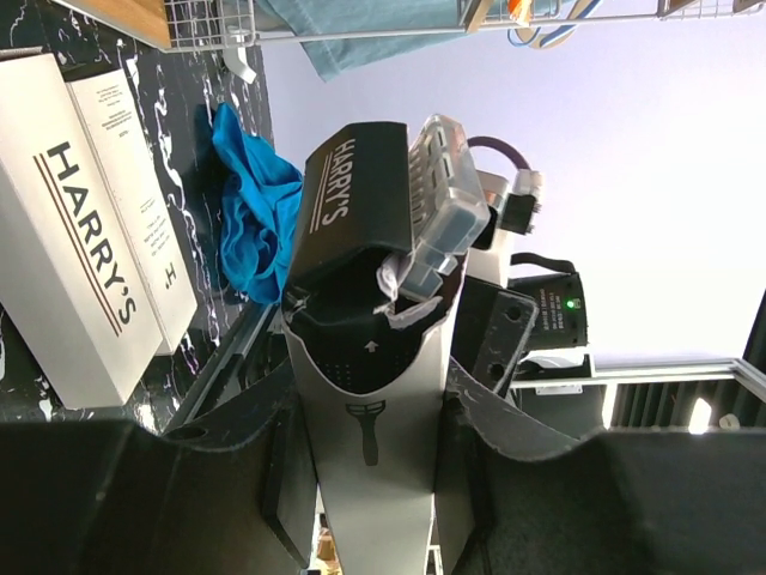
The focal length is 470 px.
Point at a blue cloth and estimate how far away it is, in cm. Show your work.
Pixel: (265, 186)
Endpoints: (256, 136), (267, 302)
Size in the image = √((267 - 256)² + (302 - 136)²) = 166 px
Actual size ≈ 20.7 cm
Distance from the camera = focal length × actual size / size in the image = 470 × 20.7 / 166 = 58.6 cm
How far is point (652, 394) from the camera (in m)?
3.421
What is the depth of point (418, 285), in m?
0.087
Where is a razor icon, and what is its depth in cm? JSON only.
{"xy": [365, 413], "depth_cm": 9.5}
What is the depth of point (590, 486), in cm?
4.3
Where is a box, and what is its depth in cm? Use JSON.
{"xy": [73, 296], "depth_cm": 21.2}
